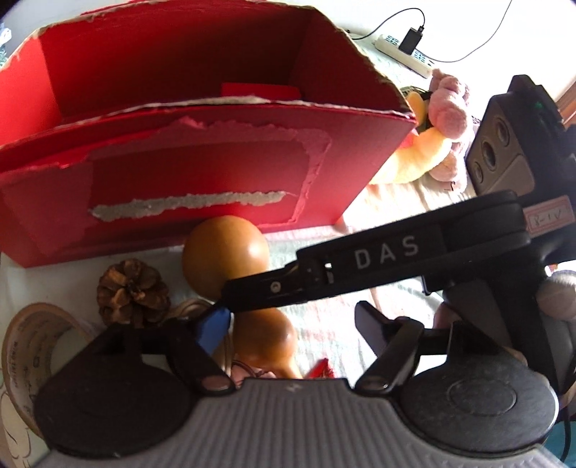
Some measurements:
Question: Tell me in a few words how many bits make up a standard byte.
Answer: Eight bits

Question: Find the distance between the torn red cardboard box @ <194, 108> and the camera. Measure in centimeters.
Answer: 9.4 centimeters

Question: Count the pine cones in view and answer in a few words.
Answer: One pine cone

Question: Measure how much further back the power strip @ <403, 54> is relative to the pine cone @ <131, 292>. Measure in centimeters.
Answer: 36.0 centimeters

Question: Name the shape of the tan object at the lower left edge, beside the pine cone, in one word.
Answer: Ring

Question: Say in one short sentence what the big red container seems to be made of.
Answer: It seems to be made of cardboard.

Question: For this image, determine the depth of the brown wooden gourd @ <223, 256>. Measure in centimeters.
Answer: 13.7 centimeters

